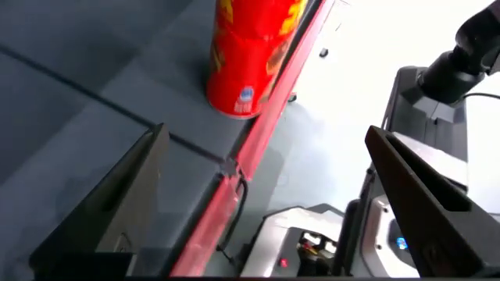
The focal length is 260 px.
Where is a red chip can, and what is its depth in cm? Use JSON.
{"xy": [255, 23], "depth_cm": 17.2}
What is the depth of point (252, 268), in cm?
88.2
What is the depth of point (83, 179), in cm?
20.6
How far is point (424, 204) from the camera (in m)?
0.085
